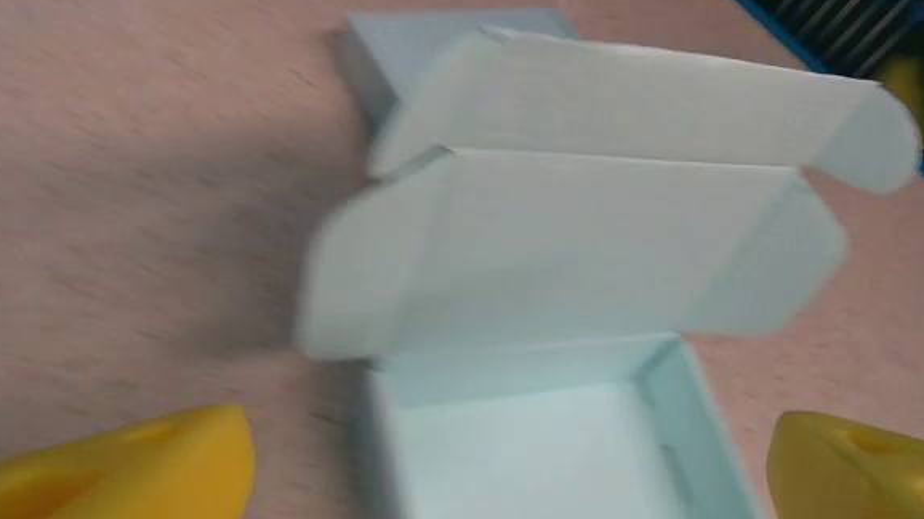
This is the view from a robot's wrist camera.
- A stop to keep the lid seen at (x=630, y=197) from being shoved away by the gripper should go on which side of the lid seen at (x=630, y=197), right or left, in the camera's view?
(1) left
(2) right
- (2)
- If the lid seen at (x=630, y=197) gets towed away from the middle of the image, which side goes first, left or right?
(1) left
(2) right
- (2)
